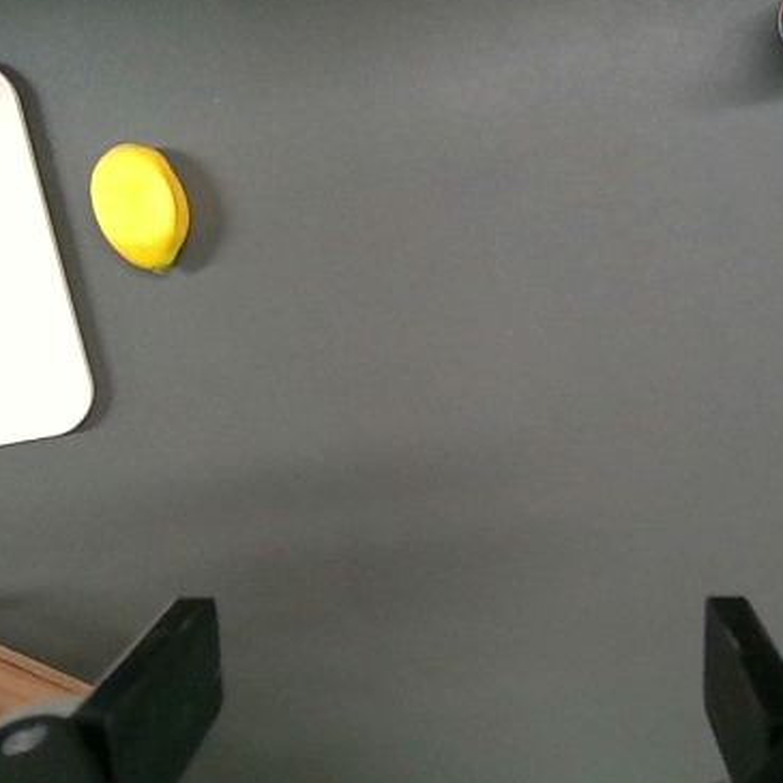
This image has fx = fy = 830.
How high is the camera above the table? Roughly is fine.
24 in

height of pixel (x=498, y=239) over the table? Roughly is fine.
0 in

